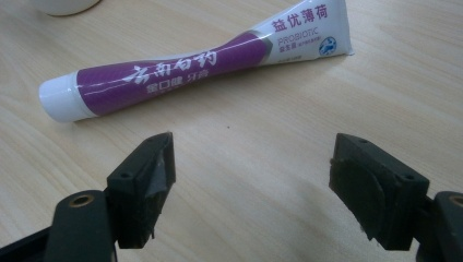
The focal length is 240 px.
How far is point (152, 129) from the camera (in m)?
0.152
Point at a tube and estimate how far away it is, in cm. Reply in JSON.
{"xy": [303, 35], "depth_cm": 14.8}
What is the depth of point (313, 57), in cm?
16.0
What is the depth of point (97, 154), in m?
0.146
